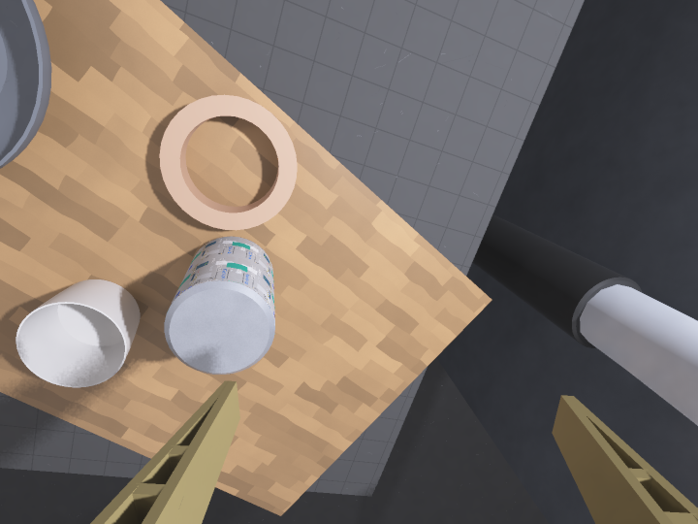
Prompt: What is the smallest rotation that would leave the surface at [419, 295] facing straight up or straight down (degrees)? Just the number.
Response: 0

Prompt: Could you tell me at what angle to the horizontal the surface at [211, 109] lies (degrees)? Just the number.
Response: 0

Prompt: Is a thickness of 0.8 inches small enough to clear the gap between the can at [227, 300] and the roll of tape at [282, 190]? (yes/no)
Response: No.

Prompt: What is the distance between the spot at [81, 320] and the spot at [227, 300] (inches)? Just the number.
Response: 7.4

